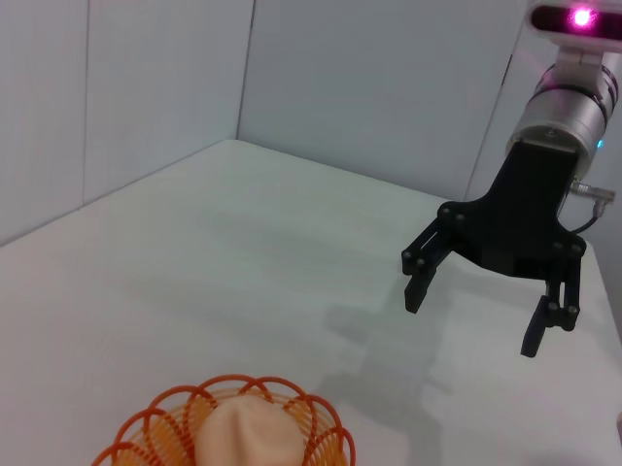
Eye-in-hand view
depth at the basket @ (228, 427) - 0.323 metres
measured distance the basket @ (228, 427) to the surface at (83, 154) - 0.397 metres
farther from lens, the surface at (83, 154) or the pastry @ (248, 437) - The surface at (83, 154)
